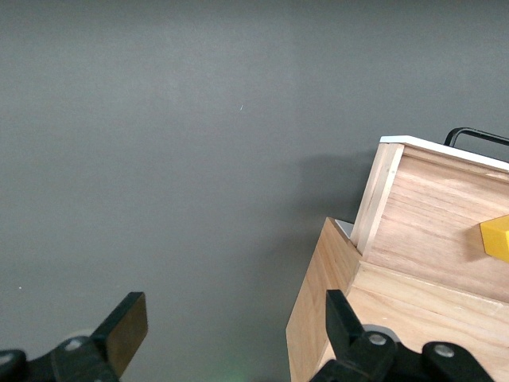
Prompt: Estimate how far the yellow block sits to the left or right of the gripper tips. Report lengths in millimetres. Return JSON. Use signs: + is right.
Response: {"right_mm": 335}

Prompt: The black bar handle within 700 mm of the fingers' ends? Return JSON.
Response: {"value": true}

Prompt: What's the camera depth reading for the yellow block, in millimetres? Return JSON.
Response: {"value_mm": 418}

